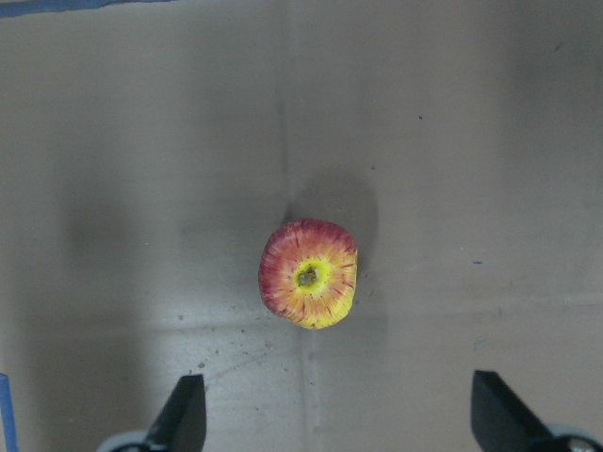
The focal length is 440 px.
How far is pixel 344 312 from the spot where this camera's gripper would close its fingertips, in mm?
107

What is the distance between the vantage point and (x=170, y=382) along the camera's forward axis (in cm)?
33.4

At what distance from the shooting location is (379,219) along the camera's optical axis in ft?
1.046

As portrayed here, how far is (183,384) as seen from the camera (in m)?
0.140

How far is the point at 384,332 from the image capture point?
1.074 ft

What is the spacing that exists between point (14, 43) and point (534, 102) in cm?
37.2

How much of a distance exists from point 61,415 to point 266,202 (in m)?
0.231

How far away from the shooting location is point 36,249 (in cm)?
32.6

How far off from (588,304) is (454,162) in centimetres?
14.6

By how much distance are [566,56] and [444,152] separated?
106mm

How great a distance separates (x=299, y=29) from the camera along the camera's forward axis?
30.5cm

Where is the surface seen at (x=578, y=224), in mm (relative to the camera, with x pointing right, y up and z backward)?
(199, 2, -316)

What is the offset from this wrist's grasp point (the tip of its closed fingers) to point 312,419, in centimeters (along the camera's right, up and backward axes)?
(-0.5, -9.0, -17.5)

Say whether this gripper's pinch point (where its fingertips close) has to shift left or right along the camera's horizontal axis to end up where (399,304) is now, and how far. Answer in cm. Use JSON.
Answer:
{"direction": "right", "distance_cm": 6.0}

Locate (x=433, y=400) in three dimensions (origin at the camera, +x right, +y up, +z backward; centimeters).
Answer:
(10.0, -13.2, -33.2)

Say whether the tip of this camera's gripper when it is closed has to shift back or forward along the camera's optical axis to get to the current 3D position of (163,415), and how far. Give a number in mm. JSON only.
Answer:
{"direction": "back", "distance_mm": 41}

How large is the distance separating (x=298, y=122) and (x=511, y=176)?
0.516ft

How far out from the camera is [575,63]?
304 millimetres

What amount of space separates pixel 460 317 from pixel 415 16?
21.8cm

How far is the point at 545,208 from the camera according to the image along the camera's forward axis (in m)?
0.315

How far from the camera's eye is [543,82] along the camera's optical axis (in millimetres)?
306

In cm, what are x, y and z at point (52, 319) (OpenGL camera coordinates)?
(-19.0, -7.0, -33.1)
